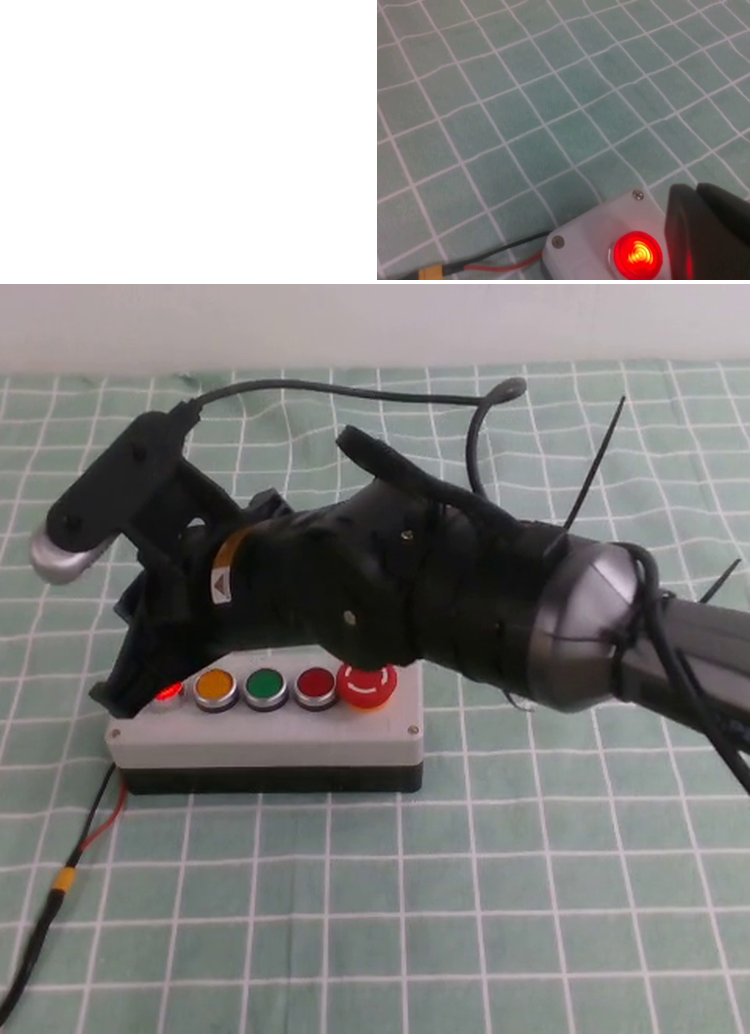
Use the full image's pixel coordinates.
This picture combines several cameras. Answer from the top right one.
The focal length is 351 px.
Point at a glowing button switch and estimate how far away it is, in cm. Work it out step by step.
Location: (637, 254)
Opposite edges: (612, 255), (661, 255)
Size in the image = 661 − 612 = 49 px
True size ≈ 2.5 cm
Depth = focal length × true size ÷ size in the image = 351 × 2.5 ÷ 49 = 17.9 cm
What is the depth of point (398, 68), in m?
0.315
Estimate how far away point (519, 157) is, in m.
0.285
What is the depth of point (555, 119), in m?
0.307
